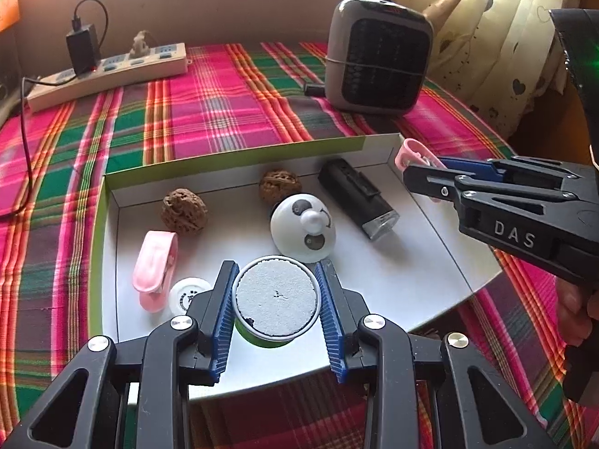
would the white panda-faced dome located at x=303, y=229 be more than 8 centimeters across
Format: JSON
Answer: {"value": false}
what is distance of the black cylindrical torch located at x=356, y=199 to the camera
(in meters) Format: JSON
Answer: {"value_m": 0.190}
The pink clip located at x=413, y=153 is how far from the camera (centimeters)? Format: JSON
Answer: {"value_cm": 17.0}
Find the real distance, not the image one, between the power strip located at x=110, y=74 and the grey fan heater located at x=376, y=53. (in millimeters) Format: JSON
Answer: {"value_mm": 333}
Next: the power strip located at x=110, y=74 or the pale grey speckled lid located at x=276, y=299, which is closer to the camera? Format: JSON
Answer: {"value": "pale grey speckled lid"}
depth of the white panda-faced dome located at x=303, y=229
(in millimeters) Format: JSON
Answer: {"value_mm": 171}
